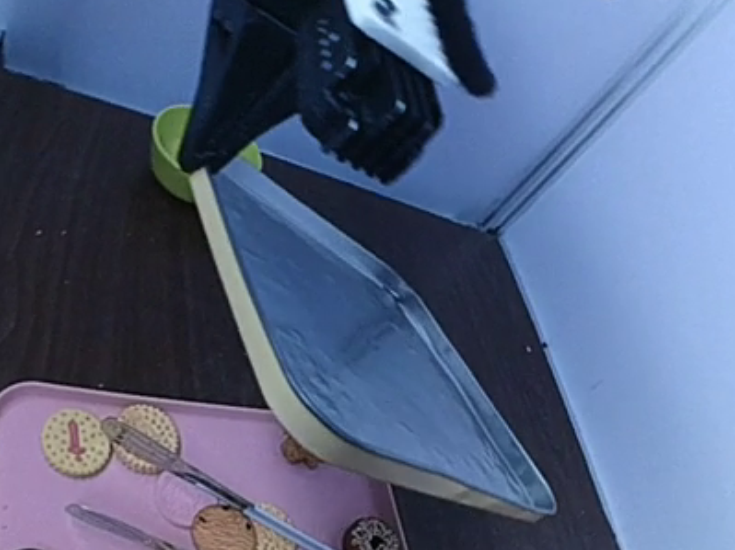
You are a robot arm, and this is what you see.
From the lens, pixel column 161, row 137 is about 570 millimeters away.
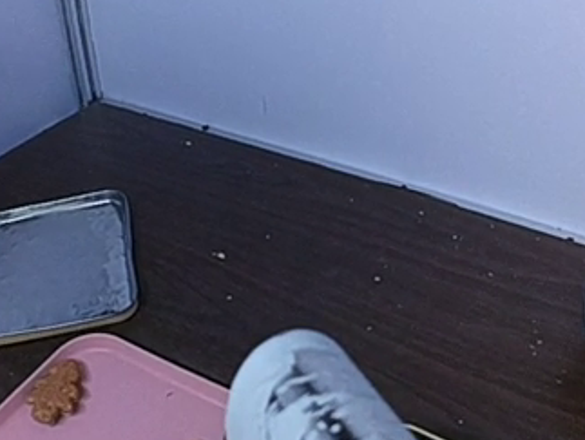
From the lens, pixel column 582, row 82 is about 489 millimeters away.
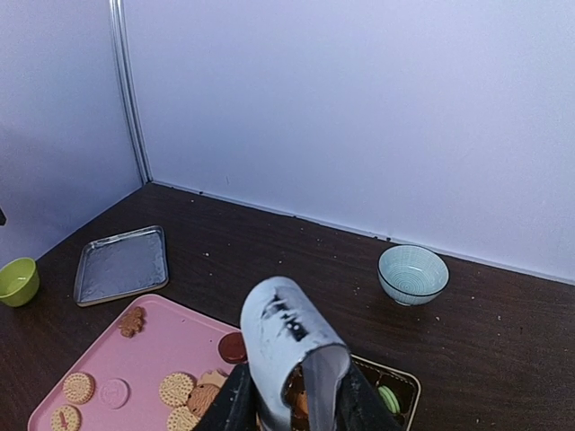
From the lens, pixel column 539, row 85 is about 343 millimeters away.
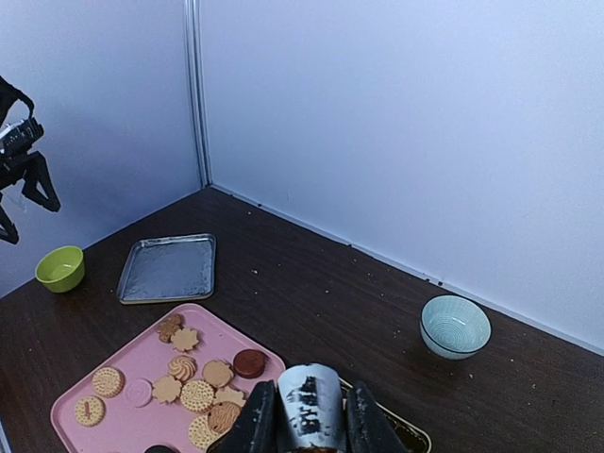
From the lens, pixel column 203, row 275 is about 571 millimeters away.
